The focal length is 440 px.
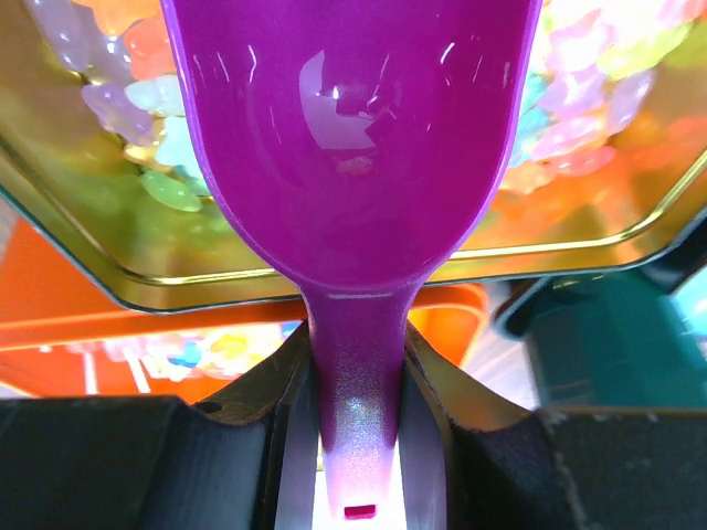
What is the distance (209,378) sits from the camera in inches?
11.80

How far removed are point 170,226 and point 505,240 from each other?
0.406ft

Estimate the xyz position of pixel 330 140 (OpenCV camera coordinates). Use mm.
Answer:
(-6, -25, 84)

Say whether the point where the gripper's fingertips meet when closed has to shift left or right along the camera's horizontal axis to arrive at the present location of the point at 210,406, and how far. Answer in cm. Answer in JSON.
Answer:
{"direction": "left", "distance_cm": 2.4}

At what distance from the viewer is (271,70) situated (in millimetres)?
77

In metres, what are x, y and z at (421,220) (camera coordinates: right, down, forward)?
(0.012, -0.011, 0.089)

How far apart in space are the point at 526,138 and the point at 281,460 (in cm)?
13.0

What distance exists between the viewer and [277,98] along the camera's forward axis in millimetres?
80

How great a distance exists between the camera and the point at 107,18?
10.0 centimetres

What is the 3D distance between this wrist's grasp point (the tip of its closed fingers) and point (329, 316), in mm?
56

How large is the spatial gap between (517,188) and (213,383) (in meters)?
0.24

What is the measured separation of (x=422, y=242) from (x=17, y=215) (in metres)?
0.17

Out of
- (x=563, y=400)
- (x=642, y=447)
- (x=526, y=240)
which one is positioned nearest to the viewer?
(x=642, y=447)

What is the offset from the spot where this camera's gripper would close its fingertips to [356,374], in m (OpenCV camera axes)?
(0.000, 0.006, -0.047)

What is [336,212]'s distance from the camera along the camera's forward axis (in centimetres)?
8.9

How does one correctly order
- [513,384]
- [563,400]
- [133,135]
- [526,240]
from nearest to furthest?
1. [133,135]
2. [526,240]
3. [563,400]
4. [513,384]

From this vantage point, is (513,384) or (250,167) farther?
(513,384)

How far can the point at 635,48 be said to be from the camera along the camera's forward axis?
0.411ft

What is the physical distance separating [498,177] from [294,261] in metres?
0.04

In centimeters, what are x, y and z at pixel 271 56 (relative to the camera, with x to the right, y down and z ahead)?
(-1.6, -3.8, 7.6)

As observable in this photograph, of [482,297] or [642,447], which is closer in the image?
[642,447]

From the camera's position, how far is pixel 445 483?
57 millimetres

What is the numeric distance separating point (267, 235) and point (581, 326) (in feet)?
0.60

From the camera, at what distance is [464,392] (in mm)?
81

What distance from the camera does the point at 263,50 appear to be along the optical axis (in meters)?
0.07

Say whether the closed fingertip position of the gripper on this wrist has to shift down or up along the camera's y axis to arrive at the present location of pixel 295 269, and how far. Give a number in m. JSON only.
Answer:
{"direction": "up", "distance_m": 0.018}
